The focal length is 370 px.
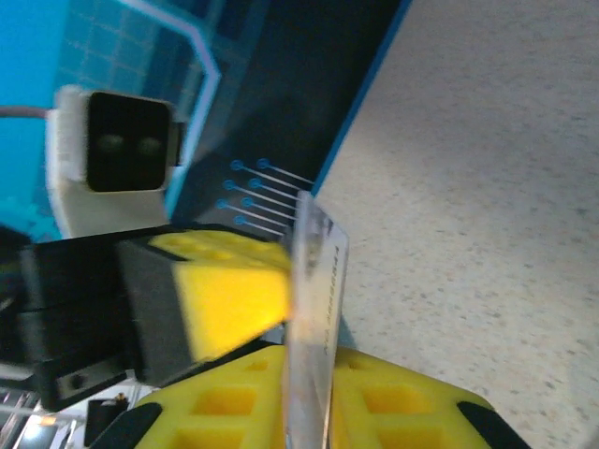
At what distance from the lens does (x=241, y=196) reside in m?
0.63

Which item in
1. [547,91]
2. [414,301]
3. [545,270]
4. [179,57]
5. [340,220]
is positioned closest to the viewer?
[545,270]

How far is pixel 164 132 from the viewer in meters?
0.17

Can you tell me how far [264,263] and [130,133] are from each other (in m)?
0.09

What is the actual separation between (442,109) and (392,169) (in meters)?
0.08

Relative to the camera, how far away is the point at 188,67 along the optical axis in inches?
20.76

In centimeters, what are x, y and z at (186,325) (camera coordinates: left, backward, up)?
(3.8, -12.2, -3.3)

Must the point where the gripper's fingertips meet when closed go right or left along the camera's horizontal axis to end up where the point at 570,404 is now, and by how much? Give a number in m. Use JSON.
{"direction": "right", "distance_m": 0.127}

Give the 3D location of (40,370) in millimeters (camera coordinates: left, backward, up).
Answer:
(96, -134, -53)

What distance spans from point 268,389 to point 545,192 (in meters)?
0.22

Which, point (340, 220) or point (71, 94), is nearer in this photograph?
point (71, 94)

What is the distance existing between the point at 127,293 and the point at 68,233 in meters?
0.05

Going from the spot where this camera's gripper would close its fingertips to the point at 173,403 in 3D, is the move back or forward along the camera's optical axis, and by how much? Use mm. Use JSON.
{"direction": "back", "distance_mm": 30}

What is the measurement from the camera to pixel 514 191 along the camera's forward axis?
24.0 centimetres

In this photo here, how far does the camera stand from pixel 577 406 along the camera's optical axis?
17.0 cm

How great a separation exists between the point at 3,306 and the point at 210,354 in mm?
133

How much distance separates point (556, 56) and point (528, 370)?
0.20m

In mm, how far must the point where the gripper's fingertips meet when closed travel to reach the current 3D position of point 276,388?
25

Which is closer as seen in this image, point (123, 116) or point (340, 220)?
point (123, 116)

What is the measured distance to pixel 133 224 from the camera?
0.606 ft

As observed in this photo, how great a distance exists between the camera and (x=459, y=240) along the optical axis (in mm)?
272

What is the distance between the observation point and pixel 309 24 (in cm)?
53.3

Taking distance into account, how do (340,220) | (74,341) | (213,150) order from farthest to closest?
(213,150) > (340,220) > (74,341)

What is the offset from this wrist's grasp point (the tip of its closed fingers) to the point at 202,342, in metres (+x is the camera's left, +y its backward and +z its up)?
(0.034, -0.027, -0.003)

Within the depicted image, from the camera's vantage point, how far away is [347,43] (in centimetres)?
55.4

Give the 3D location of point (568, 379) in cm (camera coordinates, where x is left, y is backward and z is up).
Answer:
(-13.0, -17.7, -7.4)

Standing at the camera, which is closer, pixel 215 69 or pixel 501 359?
pixel 501 359
